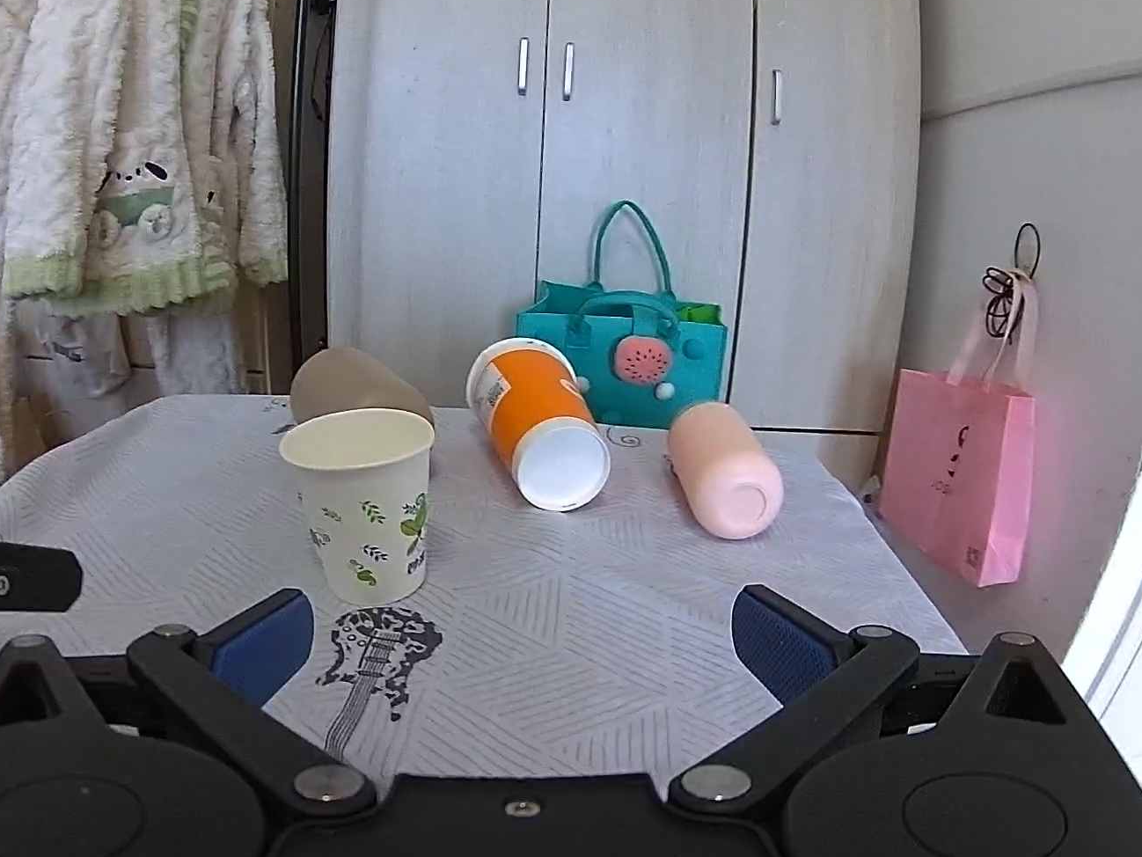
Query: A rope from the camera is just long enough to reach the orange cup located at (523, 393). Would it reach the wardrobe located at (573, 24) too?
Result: No
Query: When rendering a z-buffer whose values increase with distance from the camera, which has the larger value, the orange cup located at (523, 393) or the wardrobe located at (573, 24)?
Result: The wardrobe
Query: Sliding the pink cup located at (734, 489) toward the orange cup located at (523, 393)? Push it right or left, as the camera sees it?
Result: Left
